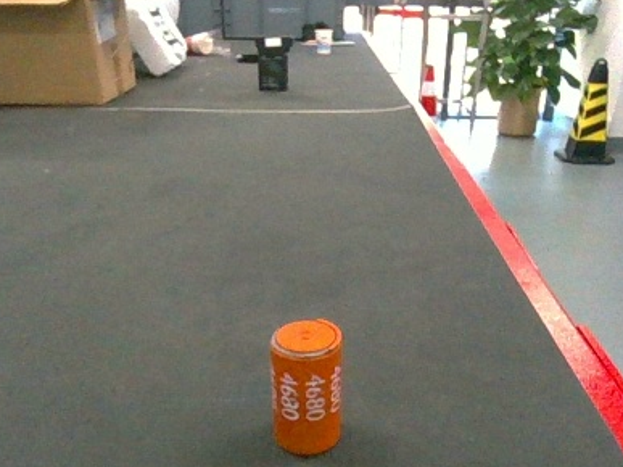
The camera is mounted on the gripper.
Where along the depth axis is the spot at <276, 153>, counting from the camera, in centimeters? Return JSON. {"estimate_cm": 114.0}
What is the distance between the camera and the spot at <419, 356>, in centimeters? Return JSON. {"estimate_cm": 52.5}
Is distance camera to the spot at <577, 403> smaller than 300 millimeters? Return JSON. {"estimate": false}
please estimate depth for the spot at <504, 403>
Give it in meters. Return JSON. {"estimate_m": 0.462}
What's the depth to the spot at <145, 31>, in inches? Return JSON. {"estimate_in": 77.3}
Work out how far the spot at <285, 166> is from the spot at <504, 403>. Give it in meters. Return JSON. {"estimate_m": 0.671}
